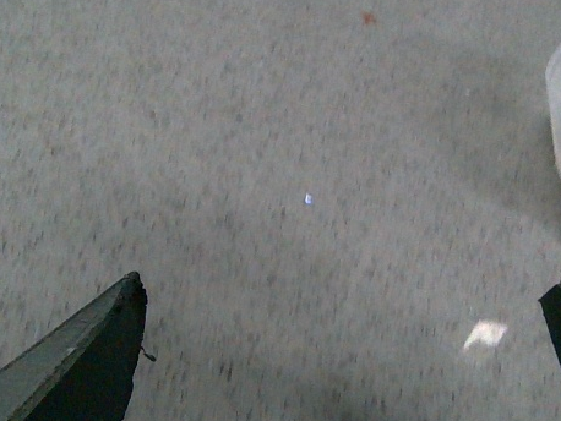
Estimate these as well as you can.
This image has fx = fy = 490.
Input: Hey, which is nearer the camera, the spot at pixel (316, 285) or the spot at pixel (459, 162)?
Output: The spot at pixel (316, 285)
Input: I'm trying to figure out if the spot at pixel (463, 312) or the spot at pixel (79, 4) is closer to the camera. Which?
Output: The spot at pixel (463, 312)
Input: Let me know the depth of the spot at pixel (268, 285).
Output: Approx. 8.4 inches
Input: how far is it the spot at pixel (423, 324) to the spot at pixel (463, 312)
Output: Approx. 0.8 inches
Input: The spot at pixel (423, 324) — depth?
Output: Approx. 8.2 inches
